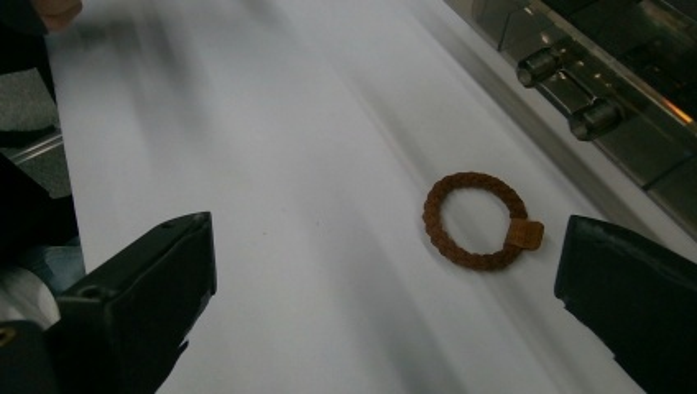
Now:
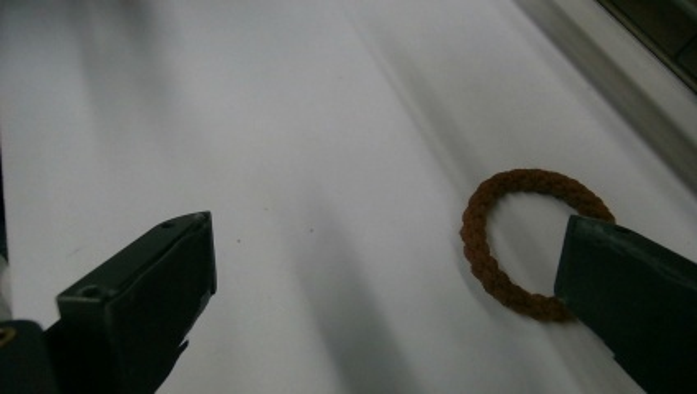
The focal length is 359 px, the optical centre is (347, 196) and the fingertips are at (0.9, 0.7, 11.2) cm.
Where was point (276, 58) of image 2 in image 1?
[283, 97]
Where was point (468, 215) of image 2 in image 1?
[427, 204]
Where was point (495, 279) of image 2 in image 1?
[446, 245]
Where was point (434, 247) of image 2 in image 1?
[404, 228]
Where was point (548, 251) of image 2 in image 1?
[481, 226]
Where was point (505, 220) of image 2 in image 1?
[452, 207]
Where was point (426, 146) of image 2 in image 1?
[396, 159]
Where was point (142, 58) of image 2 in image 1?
[179, 96]
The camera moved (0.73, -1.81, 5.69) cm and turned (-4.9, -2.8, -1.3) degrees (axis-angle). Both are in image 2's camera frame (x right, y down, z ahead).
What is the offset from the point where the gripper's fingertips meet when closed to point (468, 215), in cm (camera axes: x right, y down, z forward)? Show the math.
Match in image 1: (427, 204)
Lens distortion: small
With the camera's turn undone = (427, 204) rotated by (4.9, 2.8, 1.3) degrees = (446, 175)
Shift in y = 175 - 215 = -40 px
Pixels from centre = 175 - 196 = -21 px
Depth = (focal length · move down - pixels from centre · move ahead) / shift = (359 · (-1.81) - (-21) · 5.69) / (-40) = (-649.79 - (-119.49)) / (-40) = -530.3 / (-40) = 13.3 cm
Right of the camera = (x - centre x) · depth / focal length = (468 - 347) · 13.3 / 359 = 4.5 cm
Down from the camera = (y - centre y) · depth / focal length = (215 - 196) · 13.3 / 359 = 0.7 cm
Offset = (right, down, depth) - fingertips = (4.5, 0.7, 13.3) - (0.9, 0.7, 11.2) = (3.6, 0.0, 2.1) cm
Would closing now pinch that exact spot? no
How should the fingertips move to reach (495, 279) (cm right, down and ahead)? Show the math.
Match in image 1: (446, 245)
Lens distortion: small
With the camera's turn undone = (446, 245) rotated by (4.9, 2.8, 1.3) degrees = (463, 217)
Shift in y = 217 - 279 = -62 px
Pixels from centre = 217 - 196 = 21 px
Depth = (focal length · move down - pixels from centre · move ahead) / shift = (359 · (-1.81) - 21 · 5.69) / (-62) = (-649.79 - 119.49) / (-62) = -769.28 / (-62) = 12.4 cm
Right of the camera = (x - centre x) · depth / focal length = (495 - 347) · 12.4 / 359 = 5.1 cm
Down from the camera = (y - centre y) · depth / focal length = (279 - 196) · 12.4 / 359 = 2.9 cm
Offset = (right, down, depth) - fingertips = (5.1, 2.9, 12.4) - (0.9, 0.7, 11.2) = (4.2, 2.2, 1.2) cm
Would closing now pinch that exact spot? no
